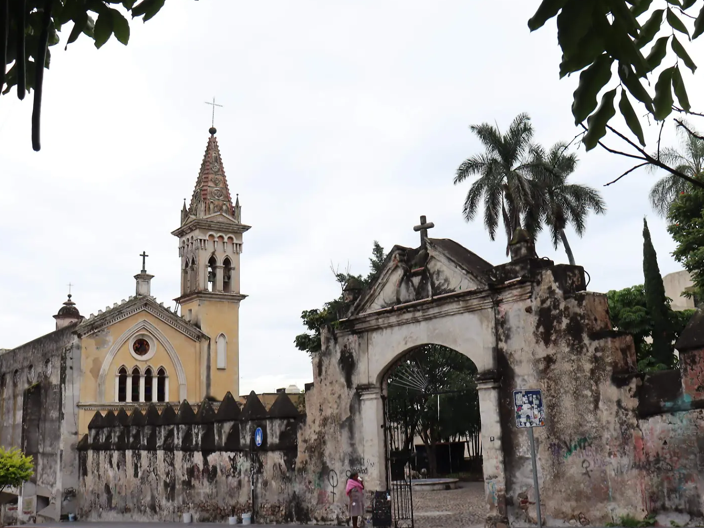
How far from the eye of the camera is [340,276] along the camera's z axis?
41.8 m

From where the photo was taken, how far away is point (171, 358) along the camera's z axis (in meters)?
35.8

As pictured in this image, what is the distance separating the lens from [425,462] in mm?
37995

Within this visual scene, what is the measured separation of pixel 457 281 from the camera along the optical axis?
51.1 feet

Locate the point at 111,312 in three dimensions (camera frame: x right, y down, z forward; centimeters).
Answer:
(-992, 201, 3346)

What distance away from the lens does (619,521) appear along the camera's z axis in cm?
1241

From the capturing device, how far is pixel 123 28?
362 cm

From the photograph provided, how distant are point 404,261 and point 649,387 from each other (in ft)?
19.1

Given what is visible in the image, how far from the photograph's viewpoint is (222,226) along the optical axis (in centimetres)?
4014

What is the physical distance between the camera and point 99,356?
3295 cm

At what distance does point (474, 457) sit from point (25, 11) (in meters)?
34.7

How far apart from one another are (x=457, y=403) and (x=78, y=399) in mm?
15216

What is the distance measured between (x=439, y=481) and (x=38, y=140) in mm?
28320

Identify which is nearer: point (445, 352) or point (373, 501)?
point (373, 501)

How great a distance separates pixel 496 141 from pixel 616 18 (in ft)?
118

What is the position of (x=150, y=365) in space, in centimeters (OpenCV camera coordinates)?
(-869, 440, 3503)

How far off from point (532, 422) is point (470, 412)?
23.9 metres

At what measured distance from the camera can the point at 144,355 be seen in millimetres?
34844

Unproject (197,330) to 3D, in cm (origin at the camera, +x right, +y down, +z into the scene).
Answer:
(-705, 305, 3684)

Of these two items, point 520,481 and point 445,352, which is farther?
point 445,352

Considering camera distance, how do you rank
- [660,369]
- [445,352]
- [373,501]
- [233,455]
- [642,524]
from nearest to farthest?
[642,524] → [373,501] → [233,455] → [660,369] → [445,352]

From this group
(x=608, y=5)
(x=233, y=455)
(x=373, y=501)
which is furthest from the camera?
(x=233, y=455)
